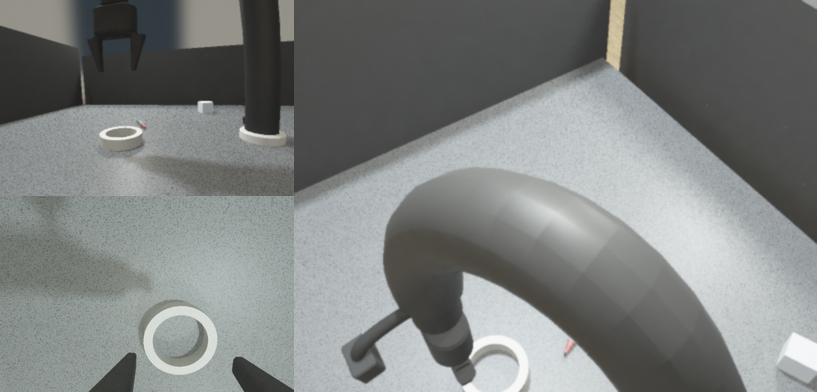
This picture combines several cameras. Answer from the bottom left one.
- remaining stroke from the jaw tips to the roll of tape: 15.1 cm.
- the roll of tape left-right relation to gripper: Right.
